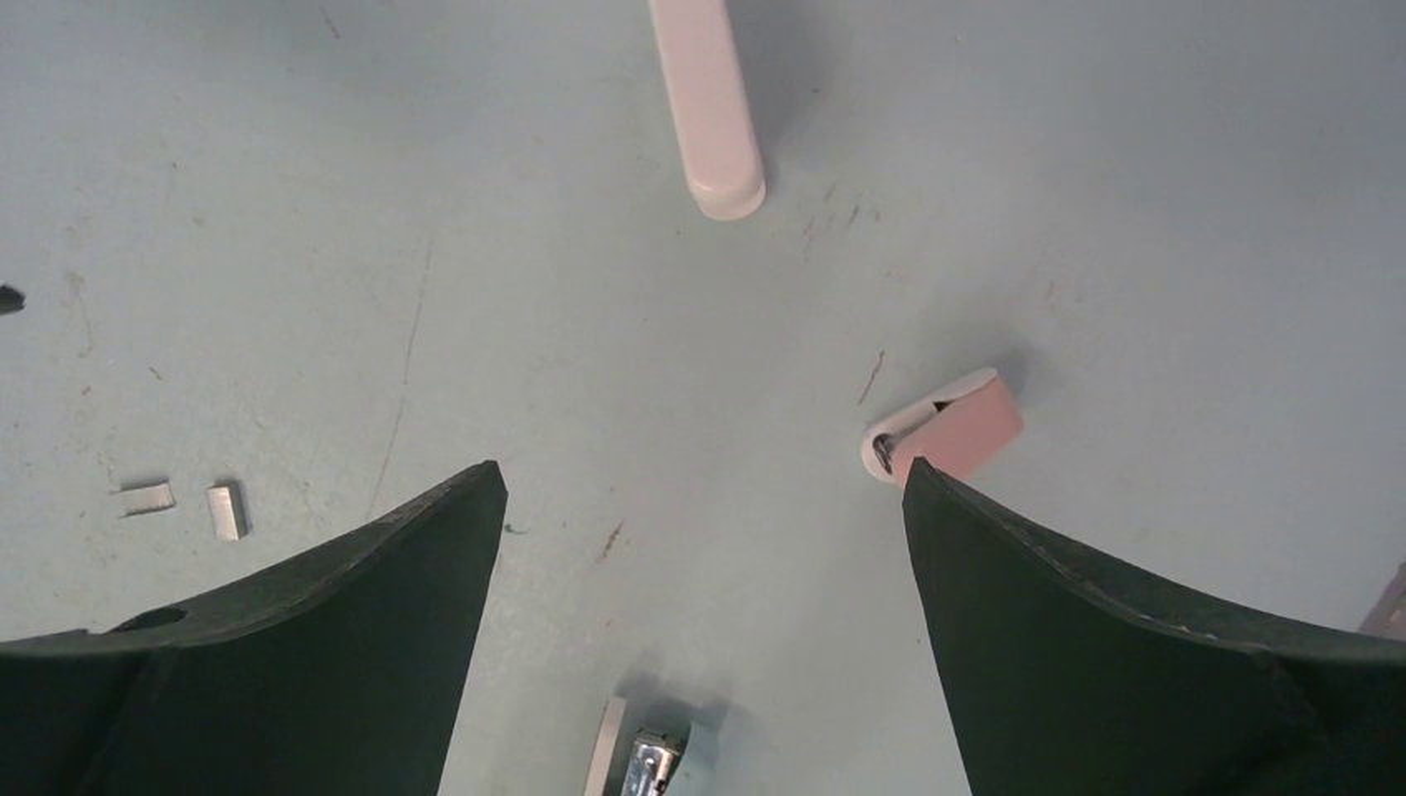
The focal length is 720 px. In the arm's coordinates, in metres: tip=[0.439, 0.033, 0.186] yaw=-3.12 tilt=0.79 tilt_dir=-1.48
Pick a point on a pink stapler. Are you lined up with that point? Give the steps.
Pink stapler: at (959, 423)
Where the gripper would land, going straight down: (730, 395)
Offset right in the image ≈ 0.088 m
Offset up in the image ≈ -0.005 m
Image right, in the arm's axes = (cos(yaw), sin(yaw)) = (cos(-3.12), sin(-3.12)) = (-1.000, -0.022)
Image up, in the arm's axes = (-sin(yaw), cos(yaw)) = (0.022, -1.000)
Move = offset right × image right + offset up × image up = 0.088 × (-1.000, -0.022) + (-0.005) × (0.022, -1.000) = (-0.088, 0.003) m
Goal = tip + move = (0.439, 0.033) + (-0.088, 0.003) = (0.351, 0.036) m
Length of the move = √((-0.088)² + 0.003²) = 0.088 m
Lined up (within 0.02 m)? 0.088 ≥ 0.02, so no
